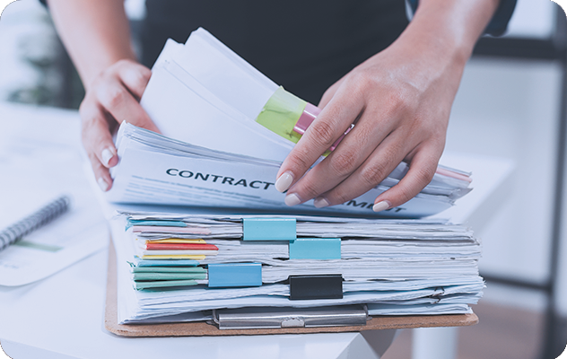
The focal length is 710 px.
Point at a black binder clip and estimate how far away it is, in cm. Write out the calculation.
Location: (316, 286)
Opposite edges: (290, 287), (342, 286)
Span in the image = √((342 - 290)² + (287 - 286)²) = 52 px
Physical span ≈ 3.2 cm
Distance = focal length · physical span / span in the image = 710 · 3.2 / 52 = 43.7 cm
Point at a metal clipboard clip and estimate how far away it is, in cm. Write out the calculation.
Location: (290, 318)
Opposite edges: (213, 319), (367, 314)
Span in the image = √((367 - 213)² + (319 - 314)²) = 154 px
Physical span ≈ 9.4 cm
Distance = focal length · physical span / span in the image = 710 · 9.4 / 154 = 43.3 cm
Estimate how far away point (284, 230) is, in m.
0.430
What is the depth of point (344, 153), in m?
0.439
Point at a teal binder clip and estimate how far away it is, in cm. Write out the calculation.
Location: (235, 275)
Opposite edges: (209, 275), (261, 274)
Span in the image = √((261 - 209)² + (275 - 274)²) = 52 px
Physical span ≈ 3.1 cm
Distance = focal length · physical span / span in the image = 710 · 3.1 / 52 = 42.3 cm
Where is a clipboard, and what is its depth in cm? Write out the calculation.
Location: (255, 332)
Opposite edges: (104, 313), (473, 324)
Span in the image = √((473 - 104)² + (324 - 313)²) = 369 px
Physical span ≈ 22.7 cm
Distance = focal length · physical span / span in the image = 710 · 22.7 / 369 = 43.7 cm
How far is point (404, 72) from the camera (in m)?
0.467
